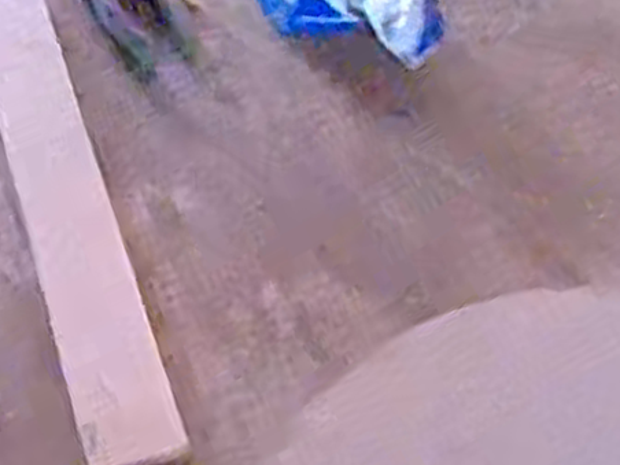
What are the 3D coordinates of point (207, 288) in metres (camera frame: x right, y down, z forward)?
(-0.060, 0.033, 0.609)

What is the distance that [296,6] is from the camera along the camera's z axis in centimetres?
71.4

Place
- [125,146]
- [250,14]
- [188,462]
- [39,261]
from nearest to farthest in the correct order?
[188,462], [39,261], [125,146], [250,14]

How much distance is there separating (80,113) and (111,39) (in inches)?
2.47

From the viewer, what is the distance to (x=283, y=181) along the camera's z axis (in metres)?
0.66

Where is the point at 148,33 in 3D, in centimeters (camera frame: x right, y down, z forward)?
(-11.1, -13.8, 70.5)

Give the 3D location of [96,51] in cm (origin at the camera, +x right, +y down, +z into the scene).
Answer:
(-14.6, -12.5, 69.6)

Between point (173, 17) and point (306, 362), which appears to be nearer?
point (306, 362)

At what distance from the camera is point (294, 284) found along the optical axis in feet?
2.00

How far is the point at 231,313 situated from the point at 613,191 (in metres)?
0.26

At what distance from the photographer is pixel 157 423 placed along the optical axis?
544mm

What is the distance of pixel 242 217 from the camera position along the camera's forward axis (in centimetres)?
63.8

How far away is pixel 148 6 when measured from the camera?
71.3 centimetres

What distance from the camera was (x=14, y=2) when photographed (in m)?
0.70

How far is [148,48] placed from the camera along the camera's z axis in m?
0.70

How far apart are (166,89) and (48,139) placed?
0.286ft

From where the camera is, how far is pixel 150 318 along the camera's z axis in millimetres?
595

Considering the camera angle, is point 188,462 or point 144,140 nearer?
point 188,462

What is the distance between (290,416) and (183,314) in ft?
0.30

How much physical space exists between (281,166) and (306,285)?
9.2 centimetres

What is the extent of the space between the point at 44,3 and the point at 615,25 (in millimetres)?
411

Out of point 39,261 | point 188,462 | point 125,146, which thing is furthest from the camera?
point 125,146

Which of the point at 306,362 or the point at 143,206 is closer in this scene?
the point at 306,362
